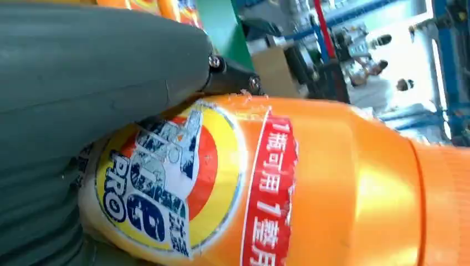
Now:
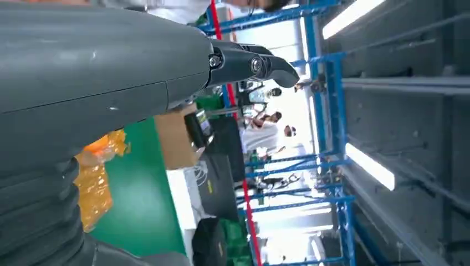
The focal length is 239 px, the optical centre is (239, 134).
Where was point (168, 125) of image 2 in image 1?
[267, 63]
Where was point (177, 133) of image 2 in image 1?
[277, 71]
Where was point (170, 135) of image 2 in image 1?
[269, 74]
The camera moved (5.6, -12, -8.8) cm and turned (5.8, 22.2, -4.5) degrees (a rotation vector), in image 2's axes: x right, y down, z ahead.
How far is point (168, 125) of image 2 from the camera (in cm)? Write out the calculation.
Match in image 1: (267, 63)
Lens distortion: small
Corrected for the turn = (267, 63) rotated by (-5.8, -22.2, 4.5) degrees = (178, 86)
Disparity in y = 86 - 125 = -39 px
Pixels from centre = 86 - 134 = -48 px
Depth = (focal length * move down - pixels from centre * move ahead) / disparity = (239 * (-12) - (-48) * (-8.8)) / (-39) = (-2868 - 422.4) / (-39) = -3290.4 / (-39) = 84.4 cm
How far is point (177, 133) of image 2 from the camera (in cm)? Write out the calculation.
Match in image 1: (277, 71)
Lens distortion: small
Corrected for the turn = (277, 71) rotated by (-5.8, -22.2, 4.5) degrees = (187, 95)
Disparity in y = 95 - 133 = -38 px
Pixels from centre = 95 - 134 = -39 px
Depth = (focal length * move down - pixels from centre * move ahead) / disparity = (239 * (-12) - (-39) * (-8.8)) / (-38) = (-2868 - 343.2) / (-38) = -3211.2 / (-38) = 84.5 cm
